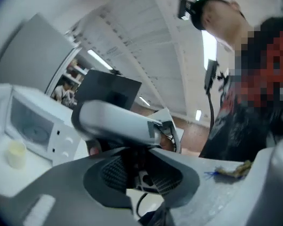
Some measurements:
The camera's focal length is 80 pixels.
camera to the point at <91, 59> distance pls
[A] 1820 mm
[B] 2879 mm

B

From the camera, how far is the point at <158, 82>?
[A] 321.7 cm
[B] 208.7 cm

A

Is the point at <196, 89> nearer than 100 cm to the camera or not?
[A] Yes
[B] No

B

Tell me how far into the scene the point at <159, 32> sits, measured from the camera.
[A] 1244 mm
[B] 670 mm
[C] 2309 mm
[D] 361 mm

A

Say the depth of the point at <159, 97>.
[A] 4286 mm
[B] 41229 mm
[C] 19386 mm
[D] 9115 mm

A

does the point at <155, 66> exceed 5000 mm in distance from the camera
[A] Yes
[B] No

B

